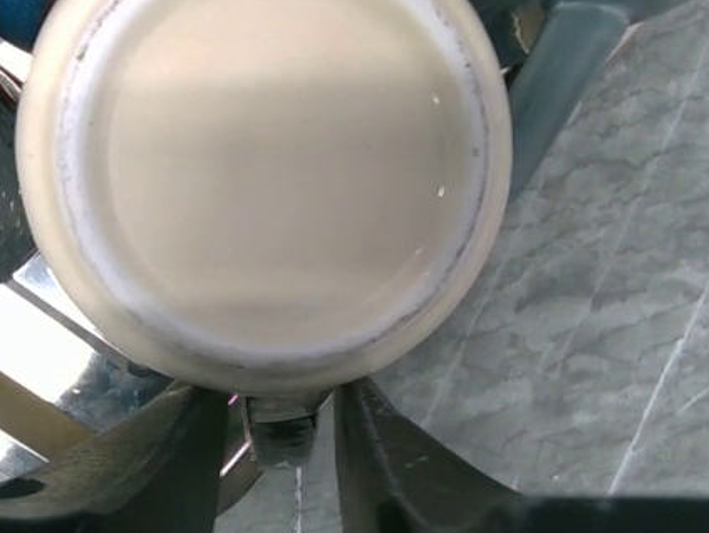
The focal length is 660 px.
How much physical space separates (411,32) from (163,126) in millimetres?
42

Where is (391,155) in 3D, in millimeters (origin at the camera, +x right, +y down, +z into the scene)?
(6, -18, 108)

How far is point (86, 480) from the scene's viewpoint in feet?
0.247

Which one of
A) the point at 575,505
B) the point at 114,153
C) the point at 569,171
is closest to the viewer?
the point at 575,505

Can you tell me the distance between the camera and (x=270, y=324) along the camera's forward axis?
10.5 centimetres

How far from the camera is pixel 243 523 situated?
0.208m

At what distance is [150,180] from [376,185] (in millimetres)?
36

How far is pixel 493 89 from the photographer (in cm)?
11.1

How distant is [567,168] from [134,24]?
0.154 meters

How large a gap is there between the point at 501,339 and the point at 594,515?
189 mm

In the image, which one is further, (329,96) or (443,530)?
(329,96)

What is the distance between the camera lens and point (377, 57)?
10.6cm

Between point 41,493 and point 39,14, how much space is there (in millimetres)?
104

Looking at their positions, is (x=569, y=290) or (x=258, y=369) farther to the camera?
(x=569, y=290)

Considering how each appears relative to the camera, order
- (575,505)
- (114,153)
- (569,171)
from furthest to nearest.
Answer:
(569,171), (114,153), (575,505)

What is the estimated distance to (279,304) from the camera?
105 mm

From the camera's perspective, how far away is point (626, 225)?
0.223 metres

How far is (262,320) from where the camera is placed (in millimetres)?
105

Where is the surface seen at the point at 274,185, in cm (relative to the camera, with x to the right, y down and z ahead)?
(-1.3, -1.3, 10.4)

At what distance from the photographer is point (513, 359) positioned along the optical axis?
221 mm

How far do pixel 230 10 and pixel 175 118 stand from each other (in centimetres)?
1.8

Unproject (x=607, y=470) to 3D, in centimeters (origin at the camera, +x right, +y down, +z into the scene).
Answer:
(9.1, 7.3, 23.9)

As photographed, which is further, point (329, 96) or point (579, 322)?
point (579, 322)
